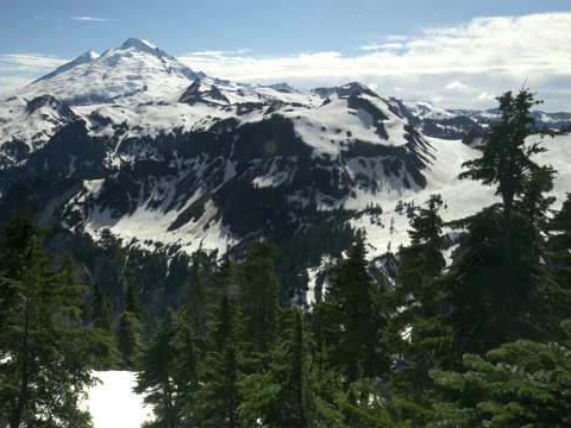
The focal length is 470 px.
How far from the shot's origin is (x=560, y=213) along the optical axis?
27.1m

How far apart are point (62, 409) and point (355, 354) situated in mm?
17281

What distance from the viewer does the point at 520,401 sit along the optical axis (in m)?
11.1

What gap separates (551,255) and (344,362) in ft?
44.1

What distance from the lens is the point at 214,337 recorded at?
37.8 m

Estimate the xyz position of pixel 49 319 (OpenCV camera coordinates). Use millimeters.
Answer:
(-9377, 4184, 18378)

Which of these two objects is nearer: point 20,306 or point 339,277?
point 20,306

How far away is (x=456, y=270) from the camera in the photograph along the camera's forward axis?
61.8 feet

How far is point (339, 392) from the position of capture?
53.0 ft

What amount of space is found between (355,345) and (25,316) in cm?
1853

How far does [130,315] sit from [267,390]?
5329 centimetres

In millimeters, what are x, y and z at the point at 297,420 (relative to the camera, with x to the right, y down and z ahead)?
(406, 6938, 15958)

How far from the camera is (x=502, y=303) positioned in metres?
17.2

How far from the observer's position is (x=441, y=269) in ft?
84.4

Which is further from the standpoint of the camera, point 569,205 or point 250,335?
point 250,335

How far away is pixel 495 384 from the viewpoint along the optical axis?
11.4m

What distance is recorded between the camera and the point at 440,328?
20.7m

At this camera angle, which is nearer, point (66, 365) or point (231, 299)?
point (66, 365)

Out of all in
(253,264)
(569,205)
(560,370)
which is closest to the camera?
(560,370)

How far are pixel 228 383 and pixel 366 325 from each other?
9.61m

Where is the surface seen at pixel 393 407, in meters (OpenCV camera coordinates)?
(3.32, 6.00, 14.87)

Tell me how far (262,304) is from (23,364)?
25.9 meters

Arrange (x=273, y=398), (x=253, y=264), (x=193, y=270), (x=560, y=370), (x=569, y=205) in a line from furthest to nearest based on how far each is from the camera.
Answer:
(x=193, y=270)
(x=253, y=264)
(x=569, y=205)
(x=273, y=398)
(x=560, y=370)
